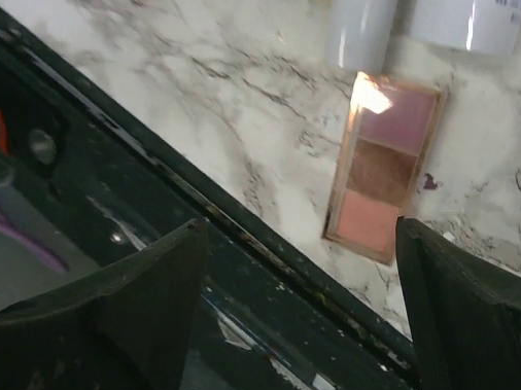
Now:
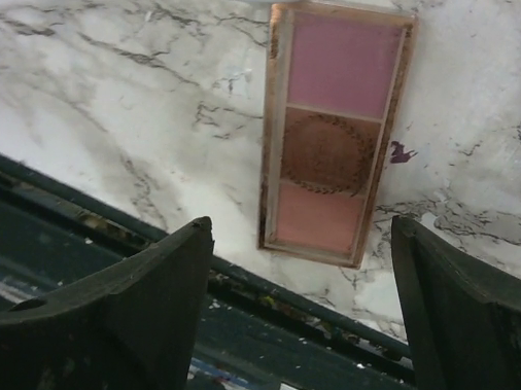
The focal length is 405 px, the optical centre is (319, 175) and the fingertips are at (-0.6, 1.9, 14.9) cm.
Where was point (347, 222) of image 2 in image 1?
[386, 228]
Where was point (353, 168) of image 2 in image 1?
[395, 186]
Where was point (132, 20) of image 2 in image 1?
[275, 74]
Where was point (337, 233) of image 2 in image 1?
[379, 235]
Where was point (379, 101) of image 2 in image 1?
[417, 142]
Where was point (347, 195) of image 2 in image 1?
[389, 206]
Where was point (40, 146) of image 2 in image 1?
[198, 146]
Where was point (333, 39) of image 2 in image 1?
[392, 98]
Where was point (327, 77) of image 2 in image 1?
[386, 122]
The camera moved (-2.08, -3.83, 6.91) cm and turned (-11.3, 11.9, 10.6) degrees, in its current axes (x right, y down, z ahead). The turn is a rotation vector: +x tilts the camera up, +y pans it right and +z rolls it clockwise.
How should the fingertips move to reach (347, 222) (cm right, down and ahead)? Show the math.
Match in image 1: (386, 228)
Lens distortion: small
Corrected for the turn = (386, 228) rotated by (11.3, -11.9, -10.6) degrees = (302, 143)
Disparity in y = 143 - 222 = -79 px
Pixels from centre = 143 - 175 = -32 px
Depth = (focal length · move down - pixels from centre · move ahead) / disparity = (405 · (-3.83) - (-32) · 6.91) / (-79) = (-1551.15 - (-221.12)) / (-79) = -1330.03 / (-79) = 16.8 cm
Right of the camera = (x - centre x) · depth / focal length = (347 - 319) · 16.8 / 405 = 1.2 cm
Down from the camera = (y - centre y) · depth / focal length = (222 - 175) · 16.8 / 405 = 1.9 cm
Offset = (right, down, depth) - fingertips = (1.2, 1.9, 16.8) - (-0.6, 1.9, 14.9) = (1.8, 0.0, 1.9) cm
Would closing now pinch that exact spot? maybe
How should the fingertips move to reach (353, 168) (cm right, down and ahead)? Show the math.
Match in image 1: (395, 186)
Lens distortion: small
Corrected for the turn = (395, 186) rotated by (11.3, -11.9, -10.6) degrees = (304, 100)
Disparity in y = 100 - 168 = -68 px
Pixels from centre = 100 - 175 = -75 px
Depth = (focal length · move down - pixels from centre · move ahead) / disparity = (405 · (-3.83) - (-75) · 6.91) / (-68) = (-1551.15 - (-518.25)) / (-68) = -1032.9 / (-68) = 15.2 cm
Right of the camera = (x - centre x) · depth / focal length = (353 - 319) · 15.2 / 405 = 1.3 cm
Down from the camera = (y - centre y) · depth / focal length = (168 - 175) · 15.2 / 405 = -0.3 cm
Offset = (right, down, depth) - fingertips = (1.3, -0.3, 15.2) - (-0.6, 1.9, 14.9) = (1.9, -2.2, 0.3) cm
Would closing now pinch that exact spot? no
